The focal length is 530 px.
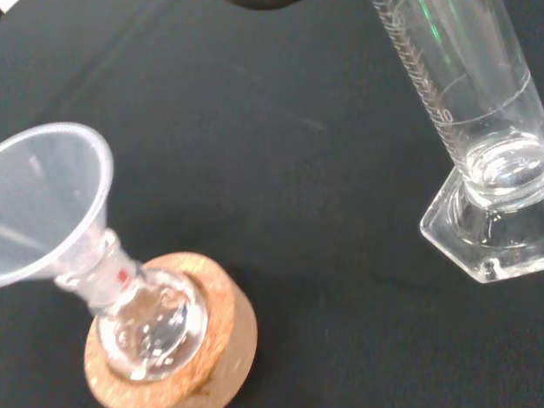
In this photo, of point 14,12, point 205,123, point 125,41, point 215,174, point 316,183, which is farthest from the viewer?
point 14,12

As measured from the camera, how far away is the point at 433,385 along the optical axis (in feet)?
0.73

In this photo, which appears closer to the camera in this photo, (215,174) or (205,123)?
(215,174)

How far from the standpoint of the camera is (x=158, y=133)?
0.40 metres

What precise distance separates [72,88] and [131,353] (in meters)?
0.32

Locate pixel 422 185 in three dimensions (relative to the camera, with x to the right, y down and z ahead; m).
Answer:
(0.081, -0.010, 0.286)

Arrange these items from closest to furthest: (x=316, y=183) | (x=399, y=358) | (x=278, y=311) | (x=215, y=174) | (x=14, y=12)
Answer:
(x=399, y=358) → (x=278, y=311) → (x=316, y=183) → (x=215, y=174) → (x=14, y=12)

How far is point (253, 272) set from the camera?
29.0 centimetres

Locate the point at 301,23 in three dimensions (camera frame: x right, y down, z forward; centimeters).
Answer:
(2.3, -14.1, 41.7)

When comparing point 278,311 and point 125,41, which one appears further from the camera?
point 125,41

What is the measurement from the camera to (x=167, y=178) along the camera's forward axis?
362 millimetres

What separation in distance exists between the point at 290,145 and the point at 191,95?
0.372 feet

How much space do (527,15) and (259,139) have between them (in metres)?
0.18

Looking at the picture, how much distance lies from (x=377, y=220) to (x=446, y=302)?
5.8 cm

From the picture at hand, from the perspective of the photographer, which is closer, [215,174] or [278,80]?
[215,174]

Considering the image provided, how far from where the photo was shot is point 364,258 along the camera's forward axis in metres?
0.27

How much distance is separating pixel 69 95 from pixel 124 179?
0.482ft

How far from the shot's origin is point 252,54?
1.364 ft

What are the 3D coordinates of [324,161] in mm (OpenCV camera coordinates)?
(32, -26, 321)

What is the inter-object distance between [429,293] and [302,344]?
0.212ft

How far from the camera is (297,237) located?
294mm

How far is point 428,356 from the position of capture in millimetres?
231

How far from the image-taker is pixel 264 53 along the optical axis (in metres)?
0.41
